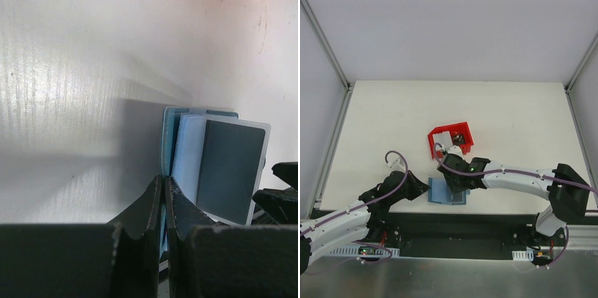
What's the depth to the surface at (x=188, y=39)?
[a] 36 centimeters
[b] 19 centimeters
b

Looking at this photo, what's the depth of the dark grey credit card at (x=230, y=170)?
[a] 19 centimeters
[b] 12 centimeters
a

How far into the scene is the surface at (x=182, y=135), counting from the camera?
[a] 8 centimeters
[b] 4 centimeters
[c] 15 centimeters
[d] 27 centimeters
c

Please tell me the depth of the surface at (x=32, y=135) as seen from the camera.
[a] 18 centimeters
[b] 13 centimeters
b

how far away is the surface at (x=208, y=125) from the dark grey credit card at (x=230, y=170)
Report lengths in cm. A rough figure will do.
4 centimeters

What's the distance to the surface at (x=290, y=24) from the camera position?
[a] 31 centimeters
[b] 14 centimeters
a

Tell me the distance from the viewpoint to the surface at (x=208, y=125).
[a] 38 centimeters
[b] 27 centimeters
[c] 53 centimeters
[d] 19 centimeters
d

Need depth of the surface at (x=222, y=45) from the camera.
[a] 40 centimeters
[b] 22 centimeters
b

